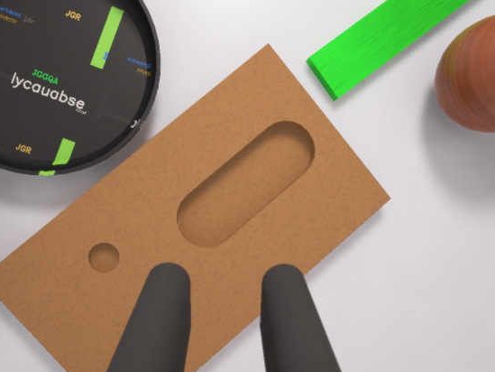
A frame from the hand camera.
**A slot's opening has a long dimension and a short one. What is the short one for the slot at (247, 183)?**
~36 mm

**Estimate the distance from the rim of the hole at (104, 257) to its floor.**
~5 mm

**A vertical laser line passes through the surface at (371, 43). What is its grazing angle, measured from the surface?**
~90 deg

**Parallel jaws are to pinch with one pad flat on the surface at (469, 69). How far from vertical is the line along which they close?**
~63 deg

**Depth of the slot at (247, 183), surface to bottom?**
~9 mm

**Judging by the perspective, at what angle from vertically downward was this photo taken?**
~9 deg

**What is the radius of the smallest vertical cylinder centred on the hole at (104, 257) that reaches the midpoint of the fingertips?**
~59 mm

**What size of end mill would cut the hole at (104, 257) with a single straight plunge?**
~18 mm

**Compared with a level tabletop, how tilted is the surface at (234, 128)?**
~0 deg

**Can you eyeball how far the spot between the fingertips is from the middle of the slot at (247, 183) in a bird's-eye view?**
~42 mm

